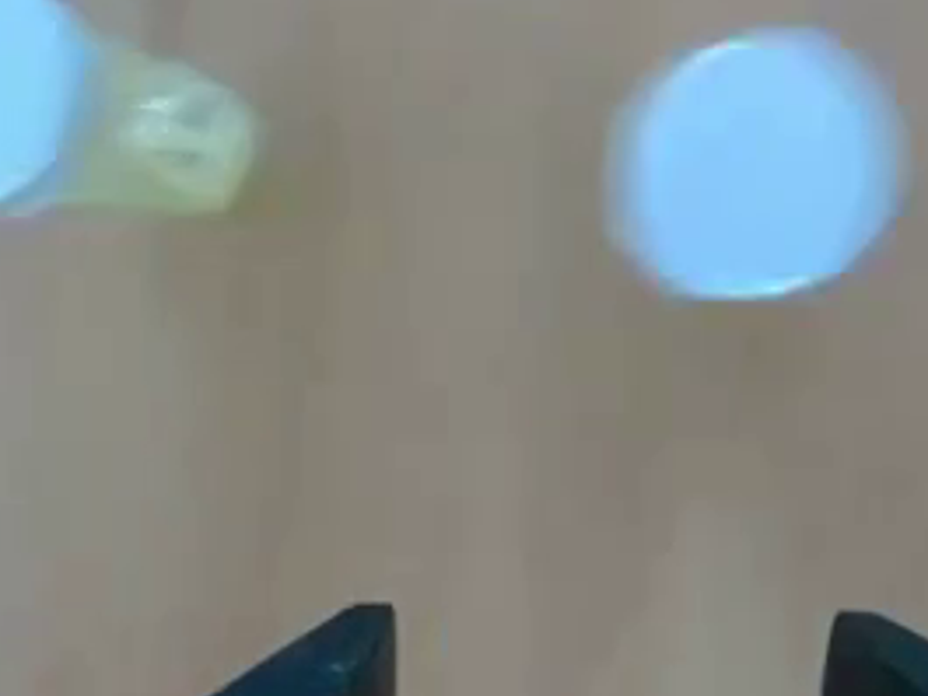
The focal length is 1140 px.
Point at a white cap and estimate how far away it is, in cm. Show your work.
Pixel: (758, 173)
Endpoints: (758, 33), (758, 295)
Size in pixels = 295 − 33 = 262 px
Real size ≈ 2.6 cm
Depth = focal length × real size / size in pixels = 1140 × 2.6 / 262 = 11.3 cm
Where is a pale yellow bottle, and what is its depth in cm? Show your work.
Pixel: (33, 120)
Endpoints: (59, 205), (63, 6)
Size in pixels = √((63 − 59)² + (205 − 6)²) = 199 px
Real size ≈ 2.3 cm
Depth = focal length × real size / size in pixels = 1140 × 2.3 / 199 = 13.2 cm
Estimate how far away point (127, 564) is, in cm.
20.3
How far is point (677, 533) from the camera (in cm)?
18.3
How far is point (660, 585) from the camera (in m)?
0.185
